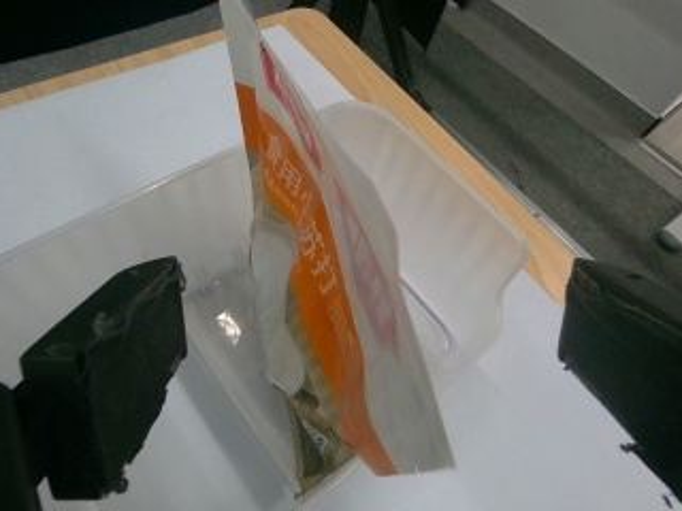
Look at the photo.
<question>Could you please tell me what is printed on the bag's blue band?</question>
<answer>The band on the bag is actually orange, and it has white Chinese characters printed on it.</answer>
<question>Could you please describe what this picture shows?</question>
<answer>A white and orange bag with Chinese writing stands in a translucent plastic bin on a white-topped table with a wooden edge, between two black gripper fingers.</answer>
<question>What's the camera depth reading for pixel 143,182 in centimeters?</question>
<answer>31.6 cm.</answer>
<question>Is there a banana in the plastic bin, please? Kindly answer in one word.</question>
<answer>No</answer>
